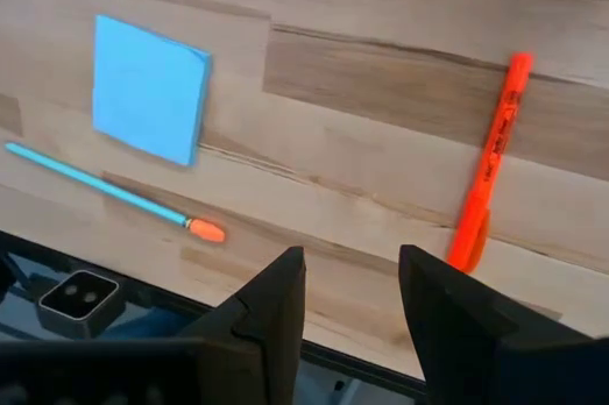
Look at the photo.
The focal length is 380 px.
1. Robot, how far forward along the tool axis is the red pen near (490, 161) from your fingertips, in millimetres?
About 106 millimetres.
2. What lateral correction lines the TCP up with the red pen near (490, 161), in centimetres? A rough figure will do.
8 centimetres to the right.
